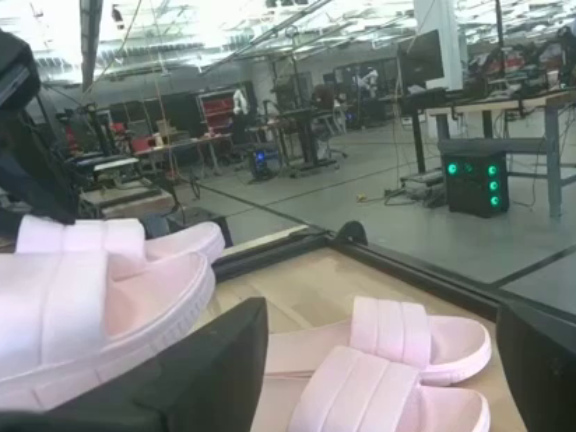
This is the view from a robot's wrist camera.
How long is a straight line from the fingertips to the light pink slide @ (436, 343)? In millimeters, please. 325 mm.
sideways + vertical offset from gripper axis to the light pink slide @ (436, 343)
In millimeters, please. 74 mm to the right; 172 mm down.
